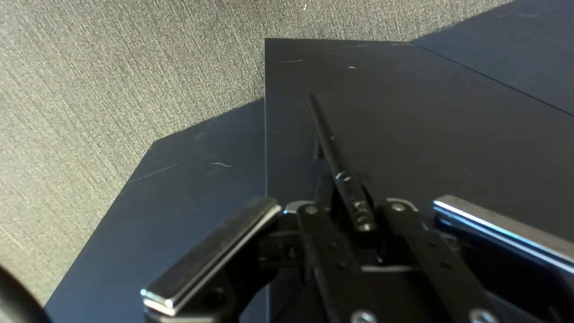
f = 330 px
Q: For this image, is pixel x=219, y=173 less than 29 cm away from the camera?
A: nope
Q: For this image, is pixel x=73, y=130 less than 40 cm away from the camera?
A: nope
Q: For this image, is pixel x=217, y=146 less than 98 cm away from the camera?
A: yep
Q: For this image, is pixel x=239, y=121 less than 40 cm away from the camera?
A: nope
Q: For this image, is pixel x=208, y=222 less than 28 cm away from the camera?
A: nope
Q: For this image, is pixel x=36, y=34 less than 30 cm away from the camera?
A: nope
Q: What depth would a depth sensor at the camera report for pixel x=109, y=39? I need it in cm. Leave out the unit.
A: 82.2
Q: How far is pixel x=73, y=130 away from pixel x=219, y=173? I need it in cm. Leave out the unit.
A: 62.9
